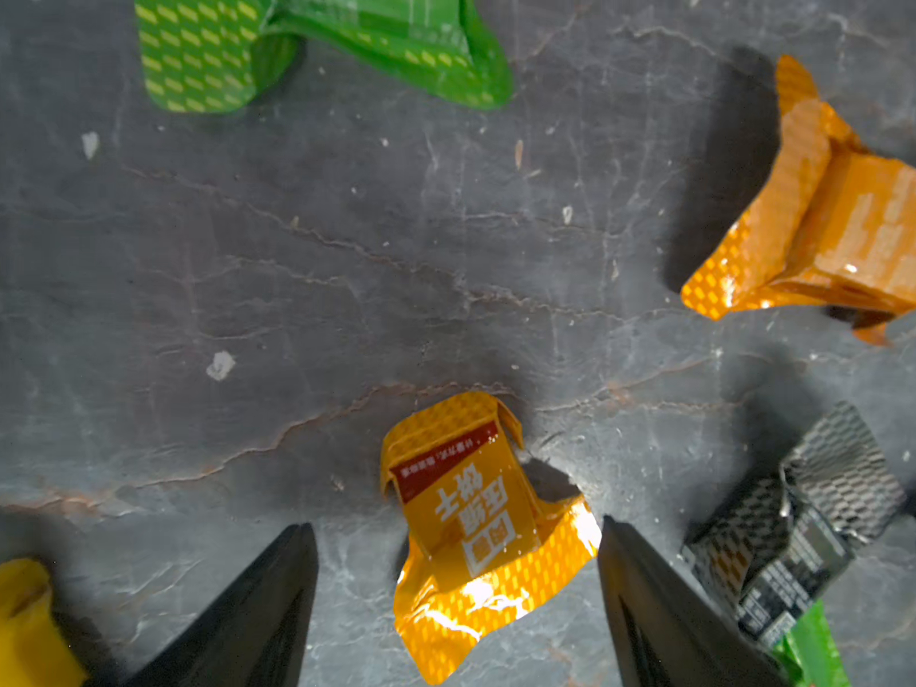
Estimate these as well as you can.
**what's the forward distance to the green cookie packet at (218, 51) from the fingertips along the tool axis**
4.0 centimeters.

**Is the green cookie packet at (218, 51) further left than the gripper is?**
Yes.

